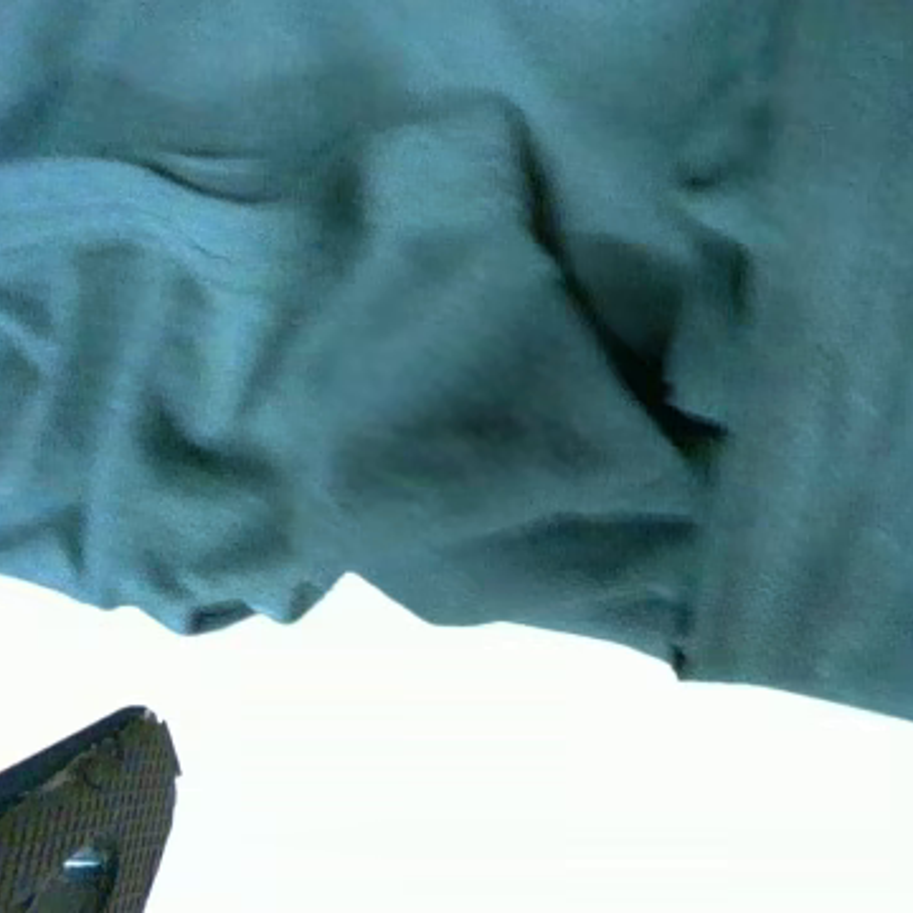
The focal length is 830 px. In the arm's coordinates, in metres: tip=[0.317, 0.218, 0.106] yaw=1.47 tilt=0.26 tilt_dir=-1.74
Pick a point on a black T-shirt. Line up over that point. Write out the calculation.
Black T-shirt: pixel (777, 341)
Where the gripper would land: (684, 418)
Offset right in the image ~ 0.019 m
Offset up in the image ~ 0.020 m
Image right, in the arm's axes = (cos(yaw), sin(yaw)) = (cos(1.47), sin(1.47)) = (0.101, 0.995)
Image up, in the arm's axes = (-sin(yaw), cos(yaw)) = (-0.995, 0.101)
Move = offset right * image right + offset up * image up = 0.019 * (0.101, 0.995) + 0.020 * (-0.995, 0.101) = (-0.018, 0.021) m
New position = tip + move = (0.317, 0.218) + (-0.018, 0.021) = (0.299, 0.239) m
Length of the move = sqrt((-0.018)**2 + 0.021**2) = 0.028 m
Already lined up (within 0.02 m)? 0.028 >= 0.02, so no
